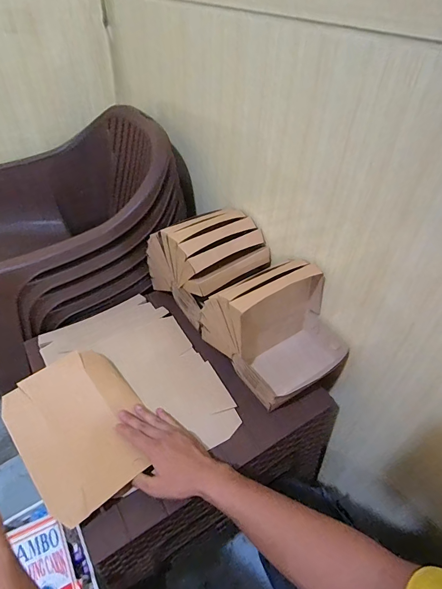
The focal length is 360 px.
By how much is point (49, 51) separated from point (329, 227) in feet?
3.414

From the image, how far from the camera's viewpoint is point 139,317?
778 mm

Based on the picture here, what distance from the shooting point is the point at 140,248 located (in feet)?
2.649

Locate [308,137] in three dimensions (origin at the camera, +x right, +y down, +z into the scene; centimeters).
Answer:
(13.9, -25.1, 56.5)

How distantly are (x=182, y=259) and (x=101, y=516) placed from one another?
42.7 cm

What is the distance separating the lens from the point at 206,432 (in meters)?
0.586

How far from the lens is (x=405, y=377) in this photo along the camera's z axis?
568 millimetres

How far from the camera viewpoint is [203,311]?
2.251 ft

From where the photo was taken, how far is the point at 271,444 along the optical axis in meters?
0.592

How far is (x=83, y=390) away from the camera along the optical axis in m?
0.607

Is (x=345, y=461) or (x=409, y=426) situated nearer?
(x=409, y=426)

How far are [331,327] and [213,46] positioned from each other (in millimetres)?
582

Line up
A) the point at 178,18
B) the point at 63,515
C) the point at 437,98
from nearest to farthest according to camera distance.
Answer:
the point at 437,98 → the point at 63,515 → the point at 178,18

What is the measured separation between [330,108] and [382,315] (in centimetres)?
32.0

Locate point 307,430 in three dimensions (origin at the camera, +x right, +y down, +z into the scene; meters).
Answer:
(0.156, 0.245, 0.641)

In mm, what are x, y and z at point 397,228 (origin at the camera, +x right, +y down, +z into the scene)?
(242, -91, 487)

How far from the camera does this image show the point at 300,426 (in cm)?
62.0

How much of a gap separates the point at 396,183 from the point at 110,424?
553 mm

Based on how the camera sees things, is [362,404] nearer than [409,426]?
No

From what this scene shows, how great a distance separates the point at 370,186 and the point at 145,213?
0.462 meters

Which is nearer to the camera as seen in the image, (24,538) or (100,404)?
(100,404)

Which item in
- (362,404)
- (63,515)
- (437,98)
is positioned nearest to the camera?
(437,98)

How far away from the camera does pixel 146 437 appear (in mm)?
543
